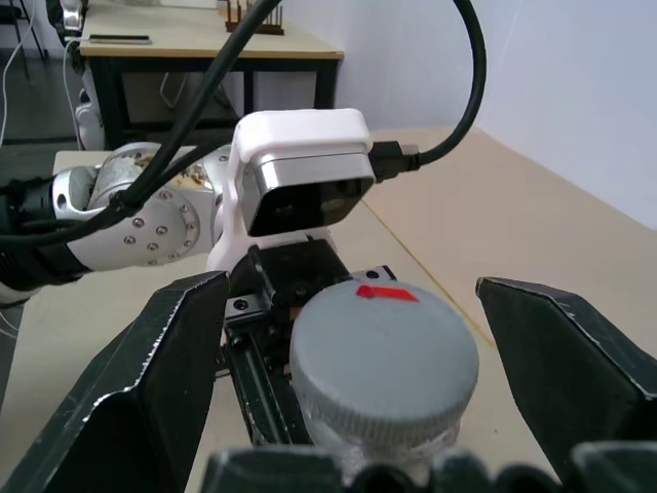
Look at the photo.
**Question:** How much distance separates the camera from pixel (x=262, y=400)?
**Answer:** Approximately 14.2 cm

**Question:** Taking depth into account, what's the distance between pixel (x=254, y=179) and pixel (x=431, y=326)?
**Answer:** Approximately 7.1 cm

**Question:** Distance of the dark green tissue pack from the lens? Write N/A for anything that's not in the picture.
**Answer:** N/A

